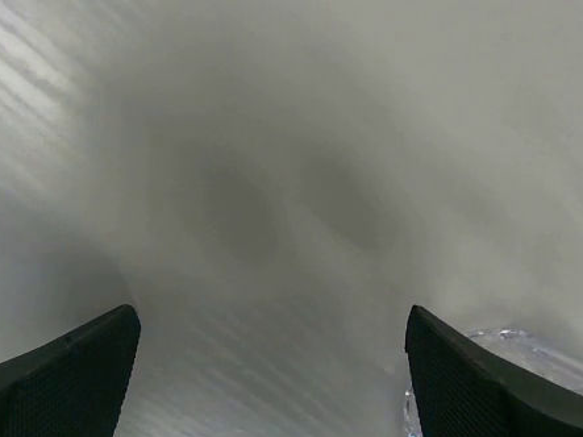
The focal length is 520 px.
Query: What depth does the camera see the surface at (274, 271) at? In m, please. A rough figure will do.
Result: 0.16 m
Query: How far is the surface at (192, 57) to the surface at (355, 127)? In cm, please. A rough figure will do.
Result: 5 cm
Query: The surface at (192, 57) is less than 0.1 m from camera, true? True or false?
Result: False
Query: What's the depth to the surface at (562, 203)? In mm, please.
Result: 185 mm
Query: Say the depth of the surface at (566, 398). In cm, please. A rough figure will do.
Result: 8 cm
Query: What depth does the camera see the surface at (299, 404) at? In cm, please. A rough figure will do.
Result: 17 cm
